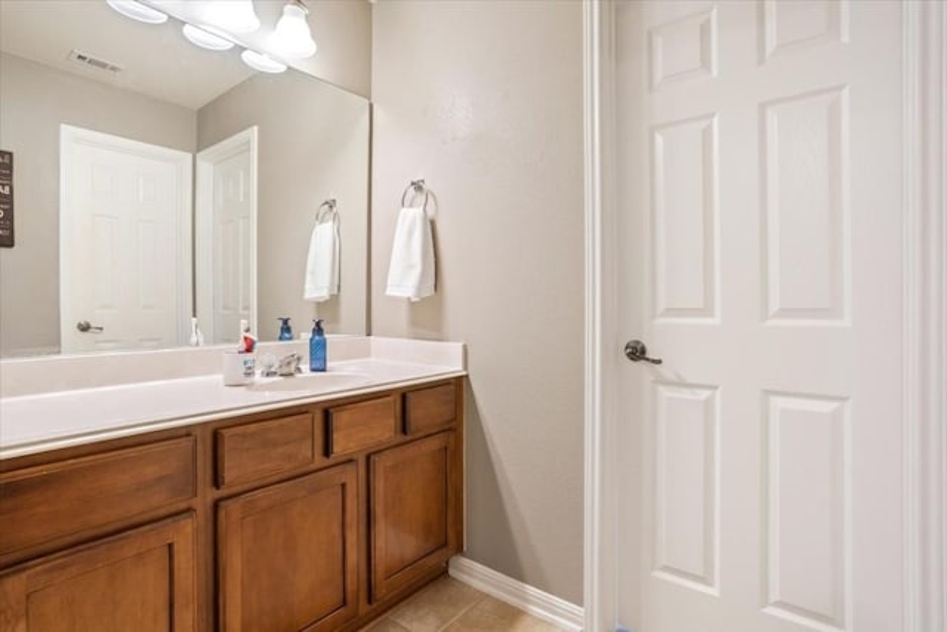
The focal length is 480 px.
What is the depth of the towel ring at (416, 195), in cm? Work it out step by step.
Opposite edges: (414, 179), (414, 207)
Real size ≈ 11.8 cm
Size in pixels = 207 − 179 = 28 px
Depth = focal length × real size / size in pixels = 480 × 11.8 / 28 = 202.3 cm
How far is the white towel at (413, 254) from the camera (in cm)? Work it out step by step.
Opposite edges: (419, 206), (410, 300)
Real size ≈ 38.5 cm
Size in pixels = √((419 − 410)² + (300 − 206)²) = 94 px
Depth = focal length × real size / size in pixels = 480 × 38.5 / 94 = 196.6 cm
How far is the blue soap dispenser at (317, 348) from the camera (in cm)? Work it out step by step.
Opposite edges: (318, 318), (318, 372)
Real size ≈ 21.3 cm
Size in pixels = 372 − 318 = 54 px
Depth = focal length × real size / size in pixels = 480 × 21.3 / 54 = 189.3 cm
